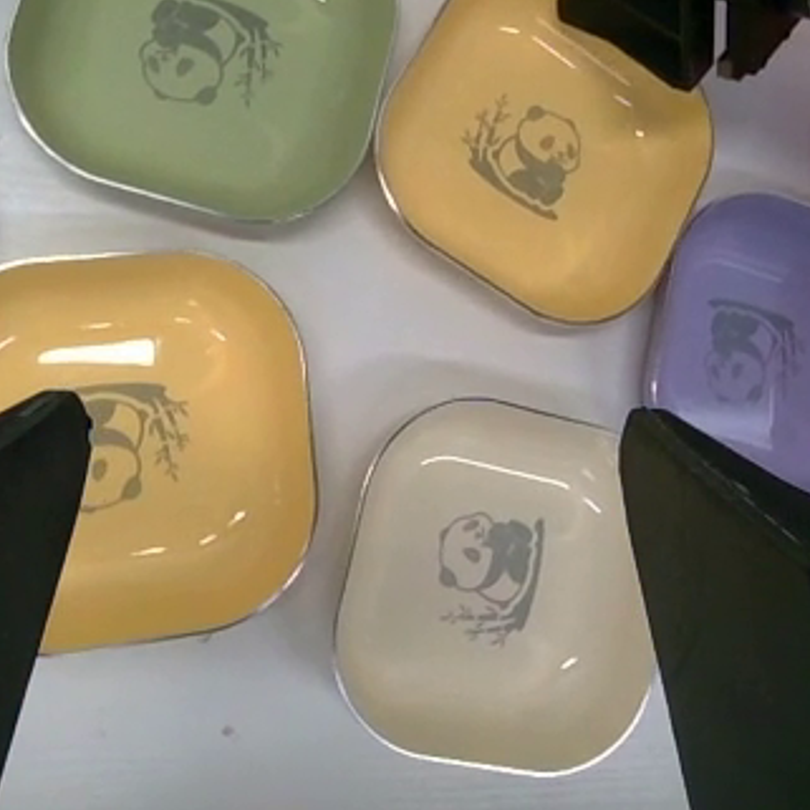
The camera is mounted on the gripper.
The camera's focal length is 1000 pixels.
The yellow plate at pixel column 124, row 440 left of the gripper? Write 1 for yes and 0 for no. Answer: 1
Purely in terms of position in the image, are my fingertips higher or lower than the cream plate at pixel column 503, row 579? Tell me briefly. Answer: The fingertips are higher in the image.
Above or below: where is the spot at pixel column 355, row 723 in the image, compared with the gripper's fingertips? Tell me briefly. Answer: In the image, the spot at pixel column 355, row 723 is below the gripper's fingertips.
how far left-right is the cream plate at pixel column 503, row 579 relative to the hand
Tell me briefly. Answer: 6 cm right or so.
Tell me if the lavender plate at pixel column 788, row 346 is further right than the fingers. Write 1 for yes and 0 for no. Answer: 1
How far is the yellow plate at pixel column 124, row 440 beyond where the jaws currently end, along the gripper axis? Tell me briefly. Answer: Around 13 cm to go.
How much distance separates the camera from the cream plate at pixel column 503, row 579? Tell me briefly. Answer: 44 cm or so.
